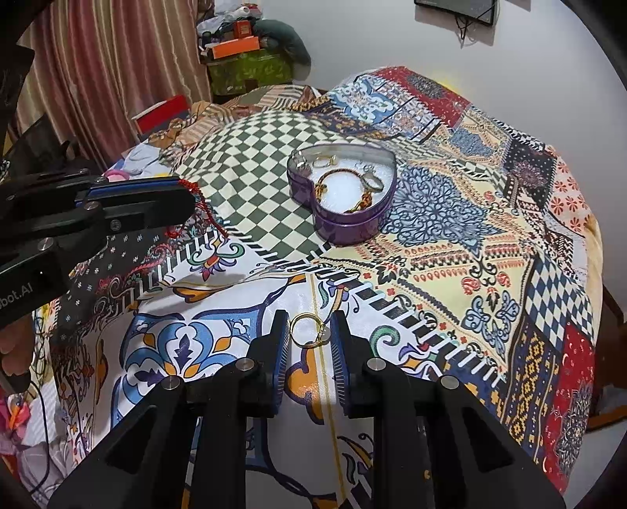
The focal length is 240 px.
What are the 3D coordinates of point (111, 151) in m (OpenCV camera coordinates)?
(-1.301, -0.723, 1.118)

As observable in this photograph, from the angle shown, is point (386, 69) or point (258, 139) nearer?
point (258, 139)

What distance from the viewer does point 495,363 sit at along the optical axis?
108 millimetres

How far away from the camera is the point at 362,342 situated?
9.4 cm

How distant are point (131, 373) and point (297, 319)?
3.91 inches

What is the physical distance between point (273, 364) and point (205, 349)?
0.054 m

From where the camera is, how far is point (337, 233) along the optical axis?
18.3 centimetres

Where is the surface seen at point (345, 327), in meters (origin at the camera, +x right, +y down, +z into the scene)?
(0.018, 0.030, 0.103)

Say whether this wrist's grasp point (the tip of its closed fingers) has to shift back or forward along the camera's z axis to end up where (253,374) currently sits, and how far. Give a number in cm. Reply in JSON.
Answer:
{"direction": "back", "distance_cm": 5.6}

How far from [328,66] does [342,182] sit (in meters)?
1.550

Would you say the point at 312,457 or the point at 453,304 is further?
the point at 453,304

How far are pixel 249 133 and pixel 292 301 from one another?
231 mm

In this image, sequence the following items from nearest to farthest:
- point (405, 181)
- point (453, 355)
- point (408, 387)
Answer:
point (408, 387) → point (453, 355) → point (405, 181)

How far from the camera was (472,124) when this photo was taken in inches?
16.88

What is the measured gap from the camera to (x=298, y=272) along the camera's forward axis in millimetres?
157

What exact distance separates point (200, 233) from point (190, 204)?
0.104m

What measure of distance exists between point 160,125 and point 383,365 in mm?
1253

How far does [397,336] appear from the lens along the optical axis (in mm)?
122

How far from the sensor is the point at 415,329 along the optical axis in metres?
0.123

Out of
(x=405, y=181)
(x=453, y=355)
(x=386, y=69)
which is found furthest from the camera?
(x=386, y=69)

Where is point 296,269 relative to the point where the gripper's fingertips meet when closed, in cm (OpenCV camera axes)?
(-0.7, -3.0, 3.4)

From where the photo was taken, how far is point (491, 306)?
129mm

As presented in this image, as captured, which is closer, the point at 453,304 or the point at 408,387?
the point at 408,387

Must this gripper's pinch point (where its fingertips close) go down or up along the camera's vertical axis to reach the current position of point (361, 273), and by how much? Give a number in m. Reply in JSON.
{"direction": "up", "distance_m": 0.028}

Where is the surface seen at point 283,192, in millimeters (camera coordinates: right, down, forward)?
(-21, -65, 231)

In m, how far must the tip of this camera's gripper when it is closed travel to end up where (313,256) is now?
0.065

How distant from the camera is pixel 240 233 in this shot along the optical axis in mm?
202
